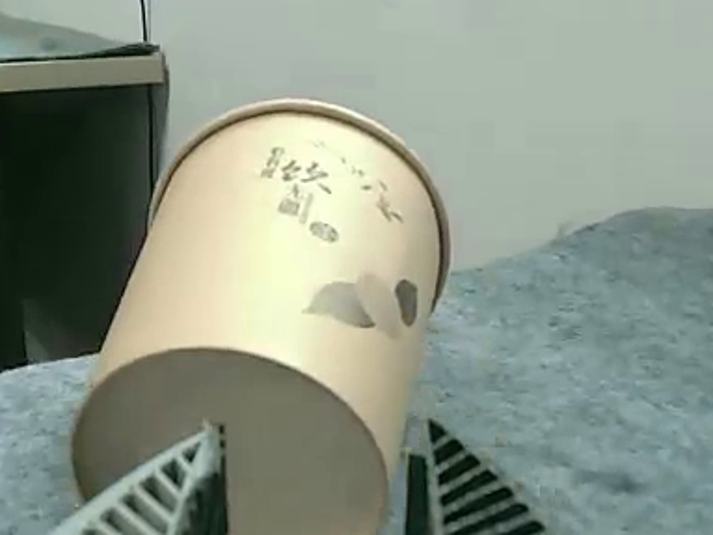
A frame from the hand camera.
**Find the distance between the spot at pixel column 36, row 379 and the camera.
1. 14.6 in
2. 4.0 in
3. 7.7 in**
3. 7.7 in

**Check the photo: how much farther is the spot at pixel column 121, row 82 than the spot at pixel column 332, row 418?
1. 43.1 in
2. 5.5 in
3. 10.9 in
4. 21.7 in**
4. 21.7 in

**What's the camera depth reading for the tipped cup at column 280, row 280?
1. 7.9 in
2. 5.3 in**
2. 5.3 in

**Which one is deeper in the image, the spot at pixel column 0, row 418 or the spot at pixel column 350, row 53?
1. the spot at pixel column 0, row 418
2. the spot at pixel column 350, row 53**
2. the spot at pixel column 350, row 53

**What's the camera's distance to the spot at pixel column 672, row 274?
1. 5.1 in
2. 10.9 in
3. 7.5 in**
2. 10.9 in

